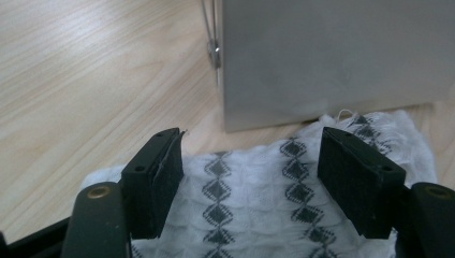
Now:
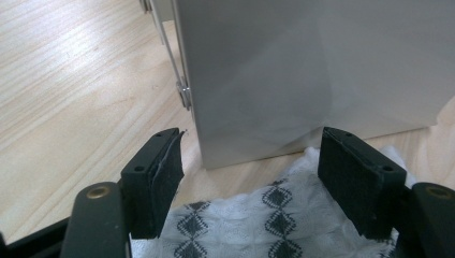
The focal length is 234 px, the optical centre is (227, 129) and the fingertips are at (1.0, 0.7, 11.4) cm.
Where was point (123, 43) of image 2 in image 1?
[149, 15]
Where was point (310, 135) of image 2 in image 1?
[324, 107]
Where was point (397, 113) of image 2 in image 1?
[405, 88]
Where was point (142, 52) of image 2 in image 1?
[168, 23]
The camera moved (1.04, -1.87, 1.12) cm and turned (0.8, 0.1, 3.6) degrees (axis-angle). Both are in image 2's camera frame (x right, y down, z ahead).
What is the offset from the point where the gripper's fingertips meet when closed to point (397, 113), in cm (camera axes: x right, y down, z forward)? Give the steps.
Same point in image 1: (405, 88)
Lens distortion: small
Without the rotation = (405, 88) rotated by (-0.8, -0.1, -3.6) degrees = (401, 80)
Disparity in y = 80 - 113 = -33 px
Pixels from centre = 80 - 129 = -49 px
Depth = (focal length * move down - pixels from centre * move ahead) / disparity = (234 * (-1.87) - (-49) * 1.12) / (-33) = (-437.58 - (-54.88)) / (-33) = -382.7 / (-33) = 11.6 cm
Right of the camera = (x - centre x) * depth / focal length = (397 - 227) * 11.6 / 234 = 8.4 cm
Down from the camera = (y - centre y) * depth / focal length = (113 - 129) * 11.6 / 234 = -0.8 cm
Offset = (right, down, depth) - fingertips = (8.4, -0.8, 11.6) - (1.0, 0.7, 11.4) = (7.4, -1.5, 0.2) cm
Between the fingers? no
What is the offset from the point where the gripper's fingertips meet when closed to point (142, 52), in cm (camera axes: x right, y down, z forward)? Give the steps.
Same point in image 1: (168, 23)
Lens distortion: small
Without the rotation = (168, 23) rotated by (-0.8, -0.1, -3.6) degrees = (162, 31)
Disparity in y = 31 - 52 = -21 px
Pixels from centre = 31 - 129 = -98 px
Depth = (focal length * move down - pixels from centre * move ahead) / disparity = (234 * (-1.87) - (-98) * 1.12) / (-21) = (-437.58 - (-109.76)) / (-21) = -327.82 / (-21) = 15.6 cm
Right of the camera = (x - centre x) * depth / focal length = (142 - 227) * 15.6 / 234 = -5.7 cm
Down from the camera = (y - centre y) * depth / focal length = (52 - 129) * 15.6 / 234 = -5.1 cm
Offset = (right, down, depth) - fingertips = (-5.7, -5.1, 15.6) - (1.0, 0.7, 11.4) = (-6.7, -5.8, 4.2) cm
Between the fingers? no
